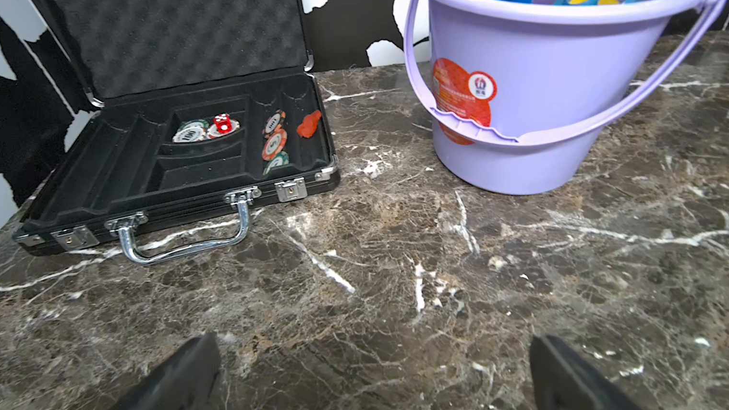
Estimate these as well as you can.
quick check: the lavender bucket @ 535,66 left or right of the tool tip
right

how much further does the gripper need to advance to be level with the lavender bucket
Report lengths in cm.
17 centimeters

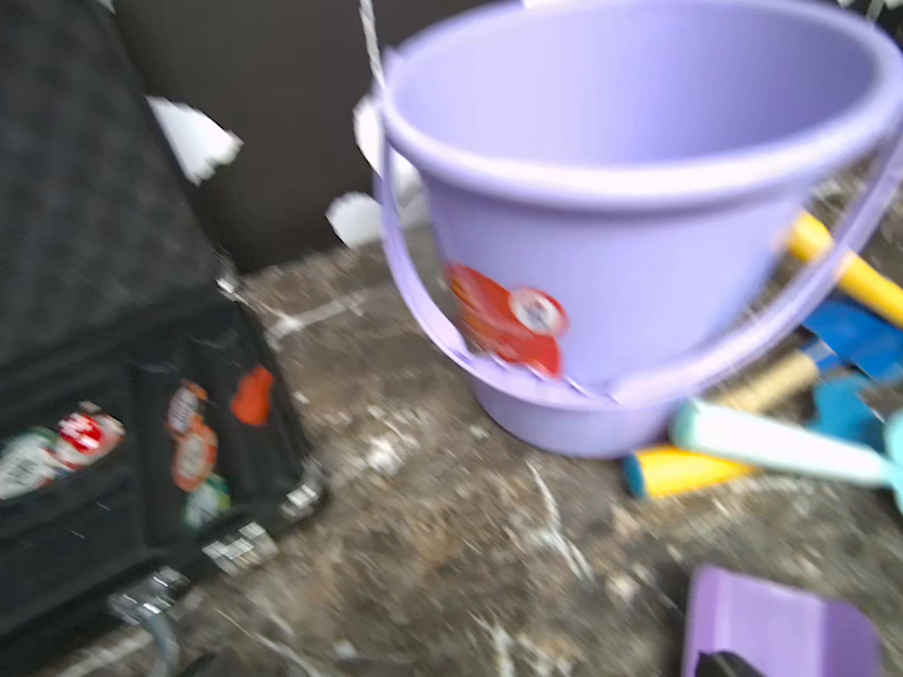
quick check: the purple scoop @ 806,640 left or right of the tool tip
right

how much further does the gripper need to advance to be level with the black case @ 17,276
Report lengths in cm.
26 centimeters

